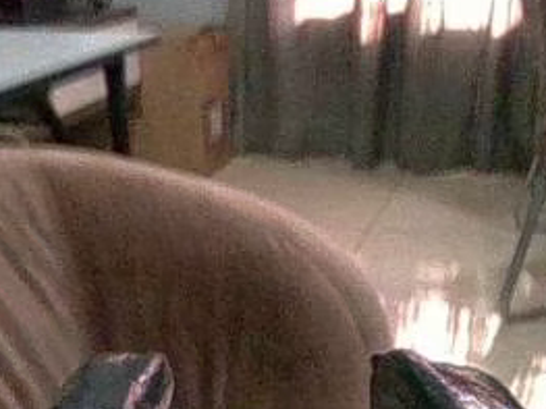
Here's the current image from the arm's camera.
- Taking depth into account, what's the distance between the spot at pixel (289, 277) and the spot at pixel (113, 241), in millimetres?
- 171 mm
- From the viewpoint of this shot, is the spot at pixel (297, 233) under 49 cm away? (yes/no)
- no
